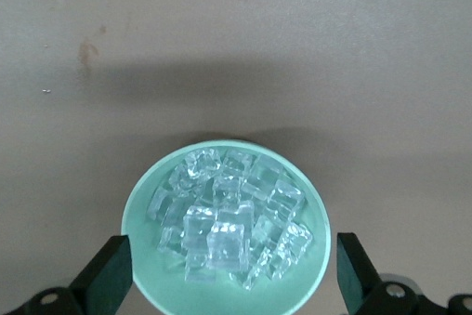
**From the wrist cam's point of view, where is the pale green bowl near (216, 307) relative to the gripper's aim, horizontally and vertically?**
It needs 0.017 meters to the left and 0.090 meters down.

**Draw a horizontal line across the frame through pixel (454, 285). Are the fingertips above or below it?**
The fingertips appear above pixel (454, 285) in the frame.

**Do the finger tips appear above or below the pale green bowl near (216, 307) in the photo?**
In the photo, the finger tips are above the pale green bowl near (216, 307).

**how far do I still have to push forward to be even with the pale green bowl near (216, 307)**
The pale green bowl near (216, 307) is 0.081 meters ahead.

